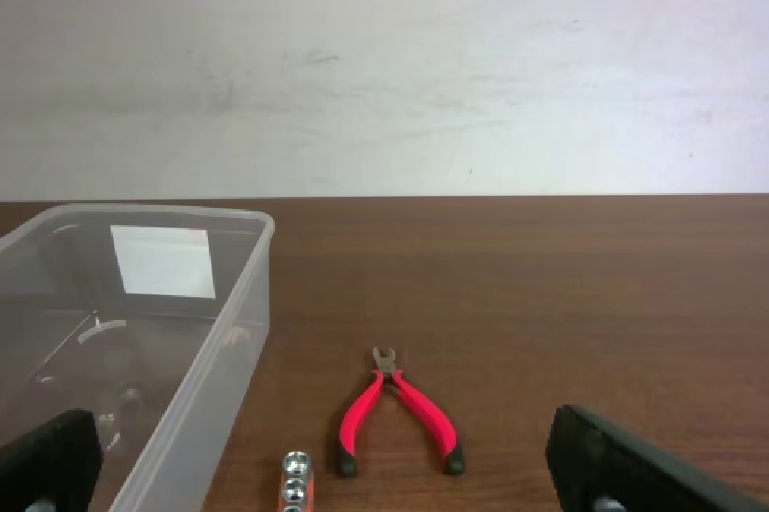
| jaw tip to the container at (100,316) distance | 377 mm |
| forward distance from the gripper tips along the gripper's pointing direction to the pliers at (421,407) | 162 mm |
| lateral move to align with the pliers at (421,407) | 61 mm right |
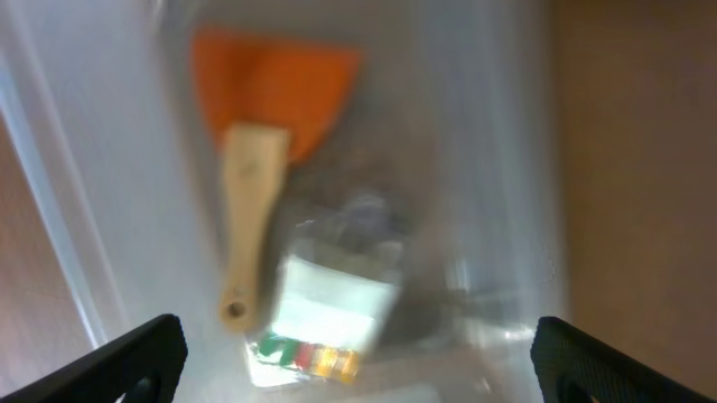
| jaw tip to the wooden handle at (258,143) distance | 147 mm |
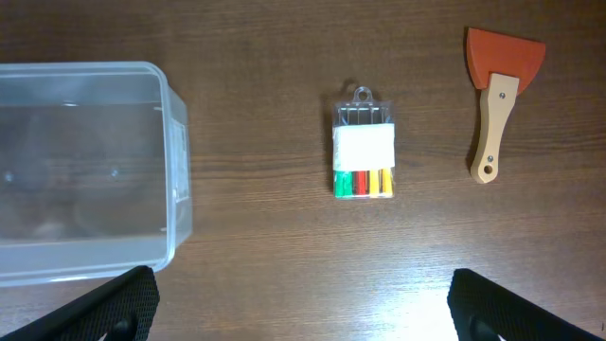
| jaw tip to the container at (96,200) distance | 362 mm |
